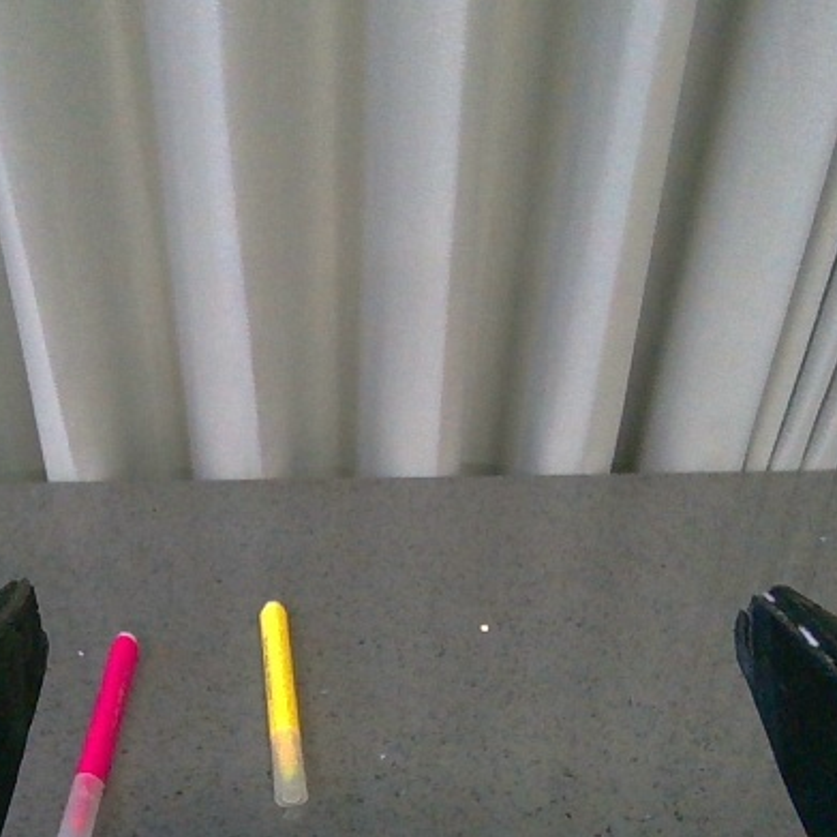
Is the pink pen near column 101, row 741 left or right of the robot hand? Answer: Left.
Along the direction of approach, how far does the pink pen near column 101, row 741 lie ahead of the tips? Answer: 21.2 centimeters.
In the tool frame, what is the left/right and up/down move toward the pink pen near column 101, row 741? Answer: Left: 11.3 centimeters / down: 28.5 centimeters.
